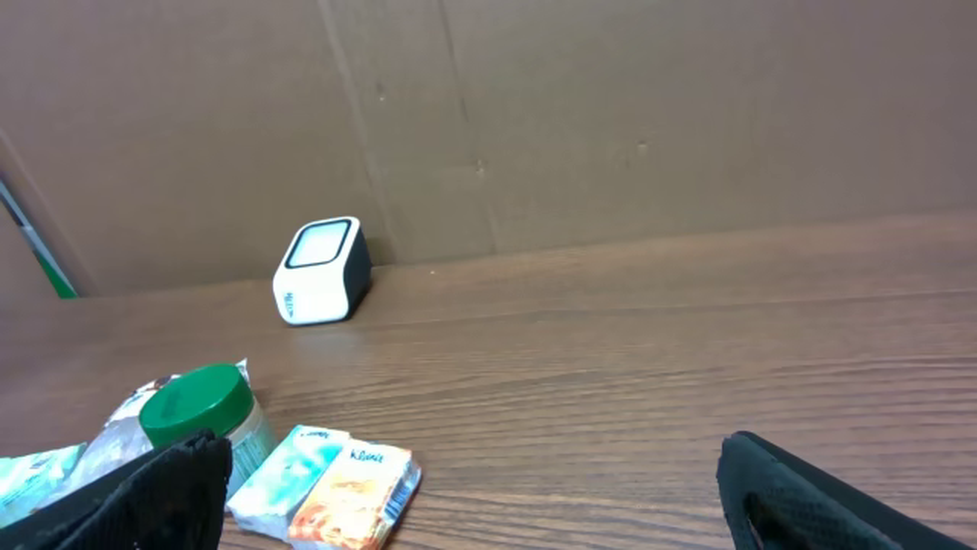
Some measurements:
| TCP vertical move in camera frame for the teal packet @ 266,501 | Down |
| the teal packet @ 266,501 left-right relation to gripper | Left |
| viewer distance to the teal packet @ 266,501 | 308 mm |
